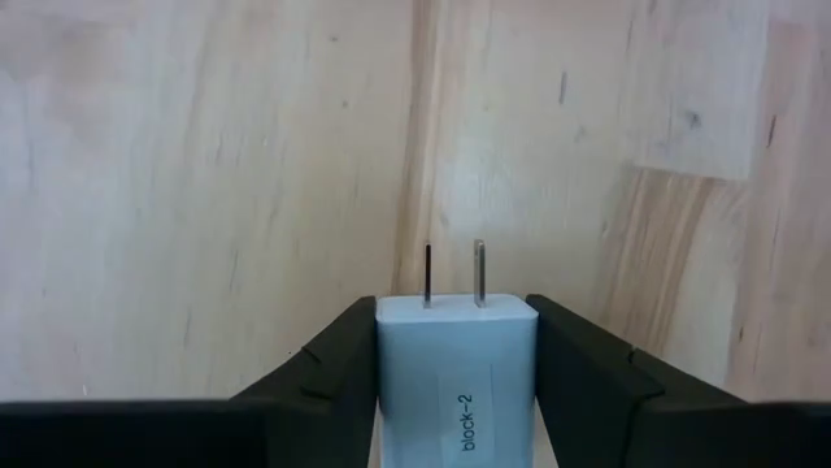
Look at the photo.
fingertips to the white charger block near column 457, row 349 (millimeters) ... 25
